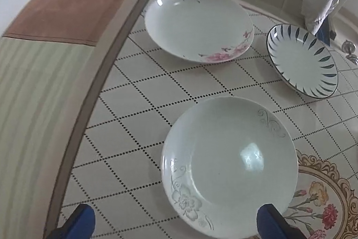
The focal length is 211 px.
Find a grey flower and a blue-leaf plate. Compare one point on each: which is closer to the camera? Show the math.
Grey flower: pixel (186, 201), depth ≈ 27.0 cm
Blue-leaf plate: pixel (302, 60), depth ≈ 33.0 cm
Depths: 27.0 < 33.0
Answer: grey flower
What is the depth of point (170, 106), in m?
0.300
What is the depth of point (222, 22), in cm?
33.6
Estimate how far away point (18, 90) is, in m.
0.298
